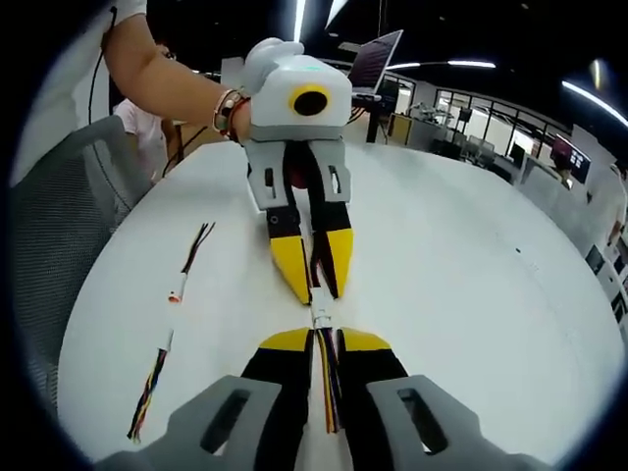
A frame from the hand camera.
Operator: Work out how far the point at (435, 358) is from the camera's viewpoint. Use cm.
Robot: About 11 centimetres from the camera.
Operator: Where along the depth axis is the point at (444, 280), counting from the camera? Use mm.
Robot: Depth: 168 millimetres.
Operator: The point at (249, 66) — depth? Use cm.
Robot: The point at (249, 66) sits about 11 centimetres away.
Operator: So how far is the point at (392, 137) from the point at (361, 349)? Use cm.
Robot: Approximately 451 centimetres.
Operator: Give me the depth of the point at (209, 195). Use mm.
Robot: Depth: 252 millimetres.
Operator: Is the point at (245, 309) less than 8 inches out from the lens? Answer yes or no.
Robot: Yes.
